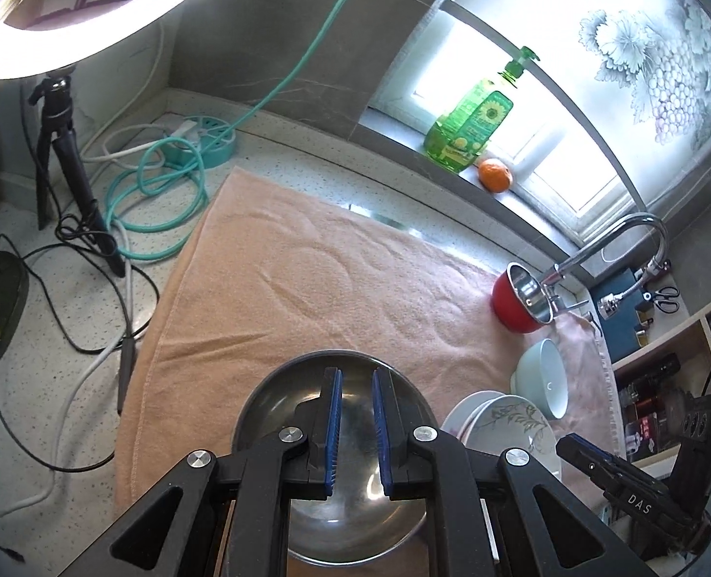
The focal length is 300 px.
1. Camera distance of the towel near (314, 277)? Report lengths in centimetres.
The towel near (314, 277) sits about 30.5 centimetres away.
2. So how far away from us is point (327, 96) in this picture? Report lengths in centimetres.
Its depth is about 41.2 centimetres.
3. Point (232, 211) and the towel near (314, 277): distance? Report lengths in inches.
Around 4.6 inches.
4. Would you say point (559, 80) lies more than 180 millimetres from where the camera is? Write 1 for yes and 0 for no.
1
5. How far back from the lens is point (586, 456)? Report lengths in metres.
Close to 0.147 metres.
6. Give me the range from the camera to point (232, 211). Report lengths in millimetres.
The depth is 301 millimetres.
